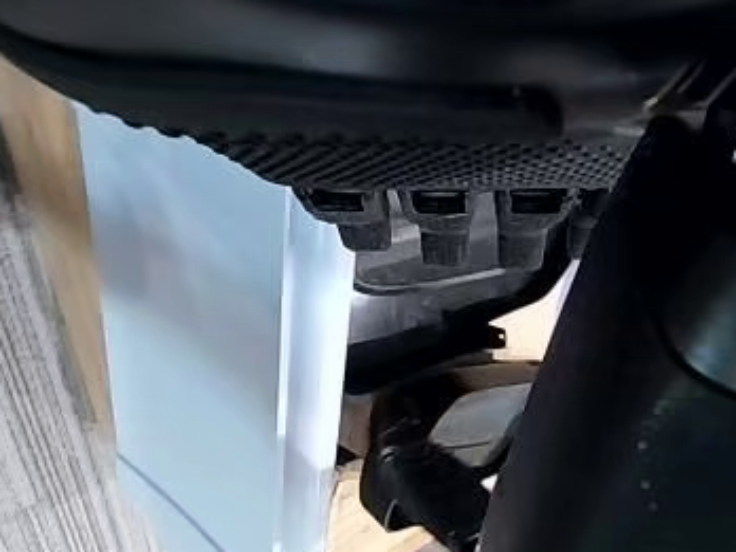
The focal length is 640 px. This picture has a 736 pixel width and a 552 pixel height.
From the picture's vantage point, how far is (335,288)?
30.4 cm

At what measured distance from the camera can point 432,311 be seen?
0.451 m

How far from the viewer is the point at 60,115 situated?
1.832 feet

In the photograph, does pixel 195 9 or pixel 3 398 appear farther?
pixel 3 398

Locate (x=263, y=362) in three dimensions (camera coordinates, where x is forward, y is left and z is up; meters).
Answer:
(0.353, 0.052, -0.046)

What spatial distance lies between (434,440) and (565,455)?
1.261ft

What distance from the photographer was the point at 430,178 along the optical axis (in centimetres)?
9.6

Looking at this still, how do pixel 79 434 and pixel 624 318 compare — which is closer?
pixel 624 318

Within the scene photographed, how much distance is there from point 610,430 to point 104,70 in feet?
0.180

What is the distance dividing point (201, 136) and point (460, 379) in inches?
15.62

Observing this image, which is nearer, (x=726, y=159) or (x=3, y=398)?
(x=726, y=159)

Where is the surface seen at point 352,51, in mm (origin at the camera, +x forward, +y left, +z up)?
(53, 1, 18)

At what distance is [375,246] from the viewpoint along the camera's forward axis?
0.153 meters

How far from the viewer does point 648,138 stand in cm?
5.8

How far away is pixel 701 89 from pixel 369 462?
44.0 centimetres

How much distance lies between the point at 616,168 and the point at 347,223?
6.6cm

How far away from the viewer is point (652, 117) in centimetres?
5.6

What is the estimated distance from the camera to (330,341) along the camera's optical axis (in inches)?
12.49

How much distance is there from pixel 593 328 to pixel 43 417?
2.612 feet

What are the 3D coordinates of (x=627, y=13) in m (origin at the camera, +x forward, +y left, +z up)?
(0.046, -0.019, 0.020)

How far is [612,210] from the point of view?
60 mm
